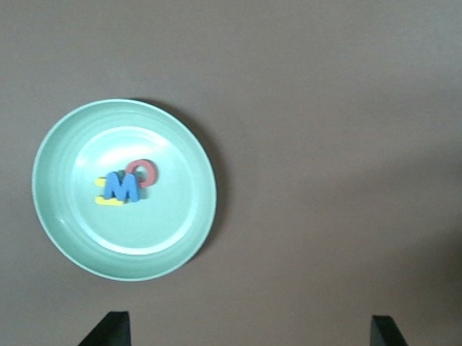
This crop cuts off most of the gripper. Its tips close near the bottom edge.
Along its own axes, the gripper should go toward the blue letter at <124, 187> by 155 mm to the left and 31 mm up.
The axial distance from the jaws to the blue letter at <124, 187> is 280 mm.
